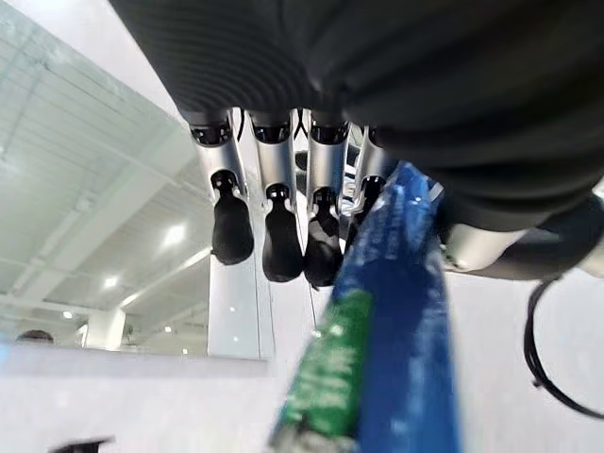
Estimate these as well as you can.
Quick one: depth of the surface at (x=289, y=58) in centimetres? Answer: 6.5 cm.
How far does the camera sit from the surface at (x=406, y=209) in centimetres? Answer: 10.3 cm.
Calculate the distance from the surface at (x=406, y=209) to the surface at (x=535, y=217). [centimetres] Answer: 3.7 cm.
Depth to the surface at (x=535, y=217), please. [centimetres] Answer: 7.4 cm.
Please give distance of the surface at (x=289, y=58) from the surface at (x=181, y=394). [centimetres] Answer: 51.2 cm.
